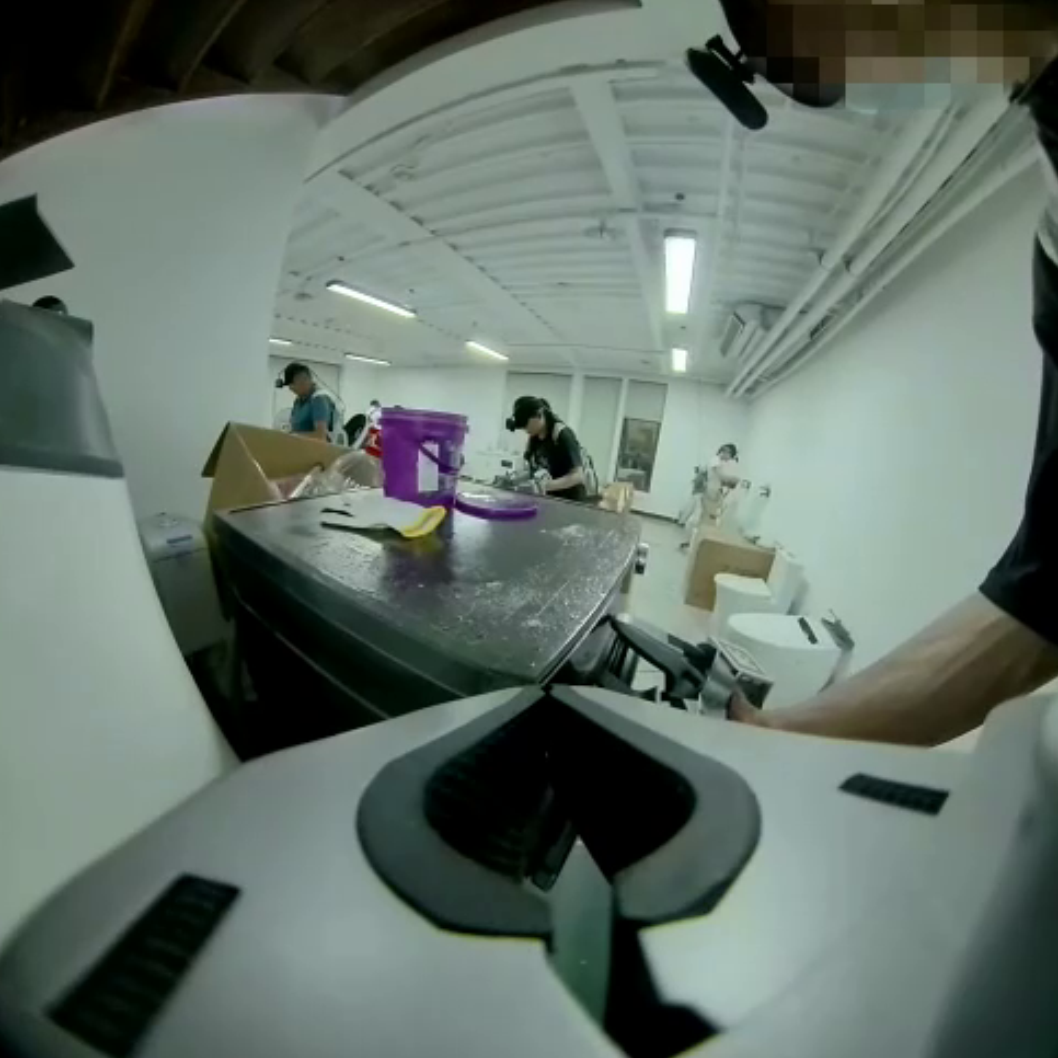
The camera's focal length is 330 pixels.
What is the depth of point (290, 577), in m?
0.282
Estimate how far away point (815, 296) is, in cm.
166.5
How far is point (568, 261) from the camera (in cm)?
250.9
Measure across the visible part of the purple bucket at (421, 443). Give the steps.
Actual span ~ 13.8 cm
Opposite edges: (383, 454), (461, 461)
Apparent span = sqrt((461 - 383)**2 + (461 - 454)**2) = 78 px
